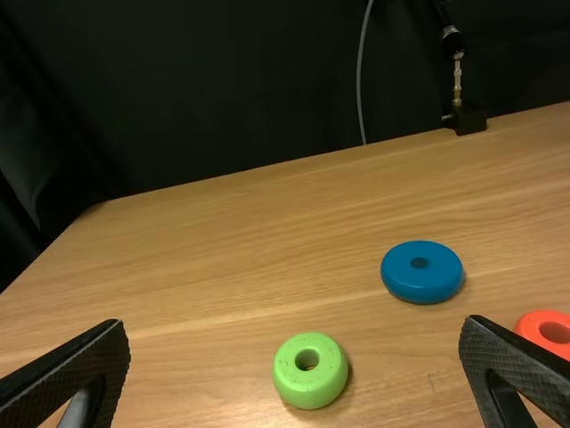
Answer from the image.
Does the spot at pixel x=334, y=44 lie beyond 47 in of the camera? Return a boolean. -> False
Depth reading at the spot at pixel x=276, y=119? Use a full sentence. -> The estimated depth of the spot at pixel x=276, y=119 from the camera is 26.7 in.
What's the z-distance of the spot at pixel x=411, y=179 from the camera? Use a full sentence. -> The image puts the spot at pixel x=411, y=179 at a depth of 18.1 in.
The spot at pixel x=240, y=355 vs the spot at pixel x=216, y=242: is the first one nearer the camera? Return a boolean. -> True
